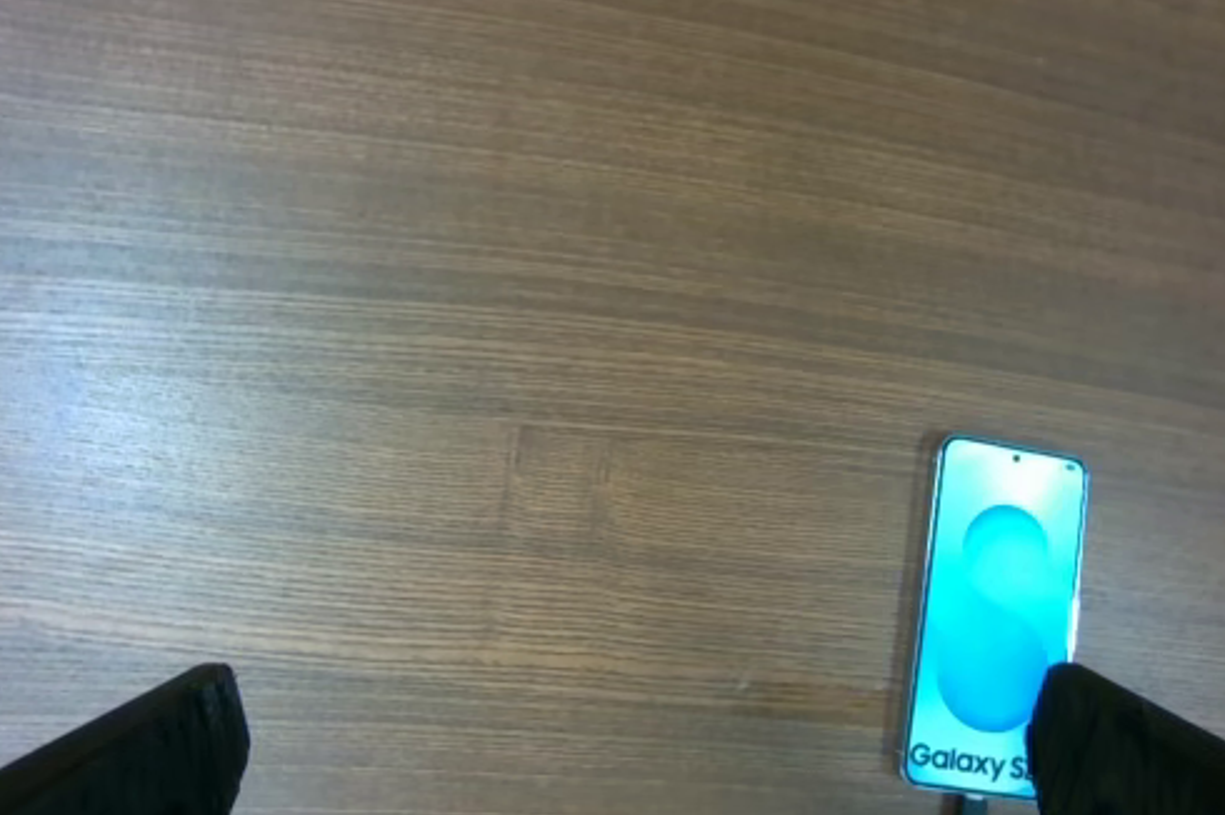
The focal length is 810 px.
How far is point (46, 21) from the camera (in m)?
0.315
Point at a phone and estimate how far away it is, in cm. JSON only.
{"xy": [1001, 586], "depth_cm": 34.3}
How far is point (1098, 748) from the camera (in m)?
0.083
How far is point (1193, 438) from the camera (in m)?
0.376
